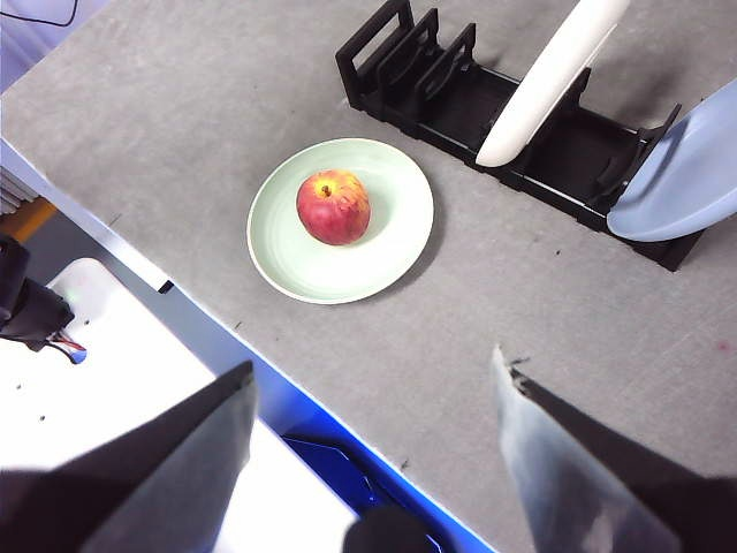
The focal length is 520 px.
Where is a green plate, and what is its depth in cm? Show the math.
Position in the image: (313, 271)
Endpoints: (250, 251), (429, 191)
Span in the image = sqrt((429 - 250)**2 + (251 - 191)**2) = 189 px
Physical span ~ 19.7 cm
Depth = focal length * physical span / span in the image = 520 * 19.7 / 189 = 54.2 cm
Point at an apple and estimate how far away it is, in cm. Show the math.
Position in the image: (334, 207)
Endpoints: (321, 171), (345, 243)
Span in the image = sqrt((345 - 321)**2 + (243 - 171)**2) = 76 px
Physical span ~ 7.5 cm
Depth = focal length * physical span / span in the image = 520 * 7.5 / 76 = 51.3 cm
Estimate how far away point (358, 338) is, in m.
0.506
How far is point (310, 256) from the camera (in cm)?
54.7
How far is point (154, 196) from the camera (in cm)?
62.0
